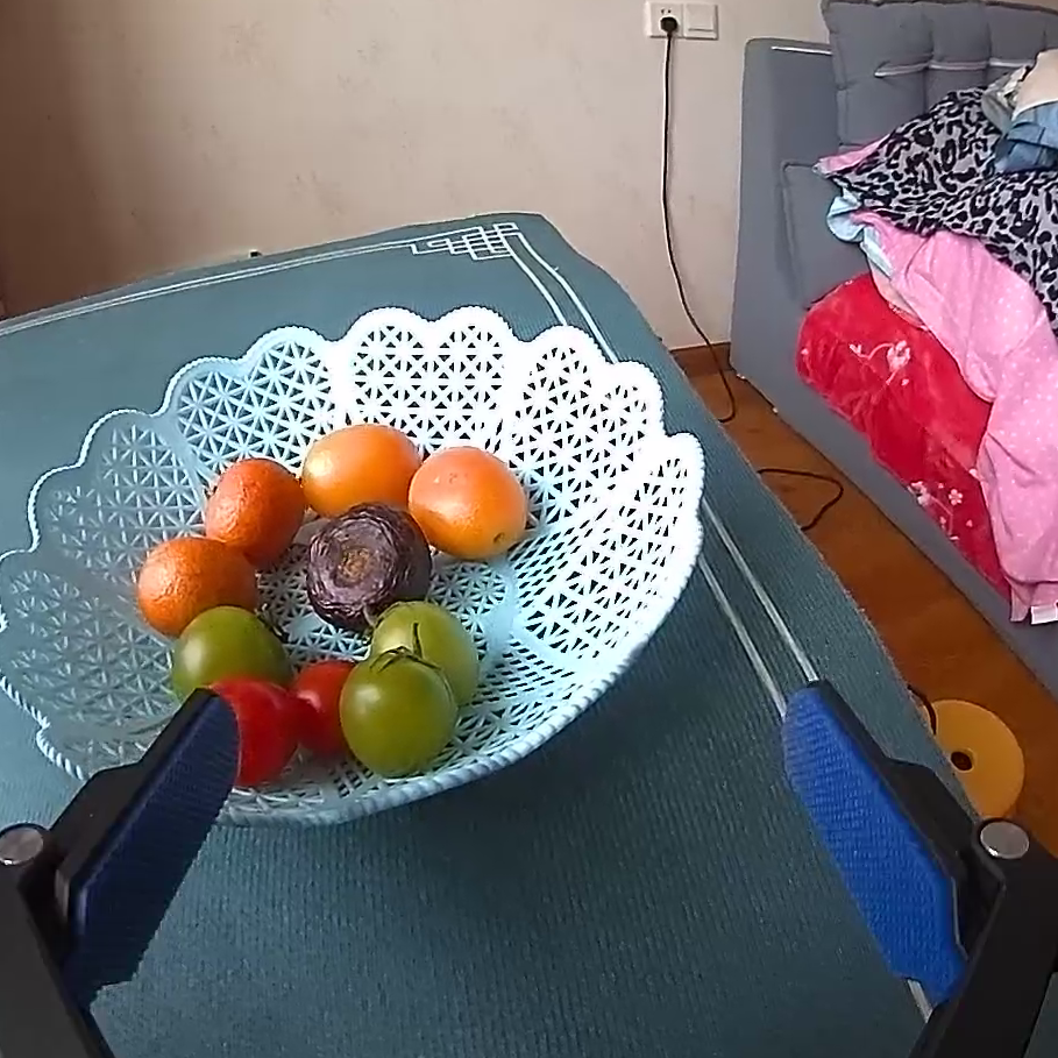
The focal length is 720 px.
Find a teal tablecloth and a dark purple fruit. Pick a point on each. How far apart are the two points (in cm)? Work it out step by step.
Teal tablecloth: at (519, 982), depth ≈ 13.9 cm
Dark purple fruit: at (364, 566), depth ≈ 21.2 cm
Difference in the image plane ≈ 10.3 cm
Depth difference = 21.2 - 13.9 = 7.3 cm
Straight-line distance = sqrt(difference in the image plane^2 + depth difference^2) = sqrt(10.3^2 + 7.3^2) = 12.6 cm
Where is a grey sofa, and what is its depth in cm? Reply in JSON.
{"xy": [787, 213], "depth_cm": 144.3}
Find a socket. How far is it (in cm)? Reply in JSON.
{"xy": [682, 19], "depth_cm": 131.8}
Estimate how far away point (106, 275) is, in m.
1.32
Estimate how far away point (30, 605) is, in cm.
18.3
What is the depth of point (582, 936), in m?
0.15
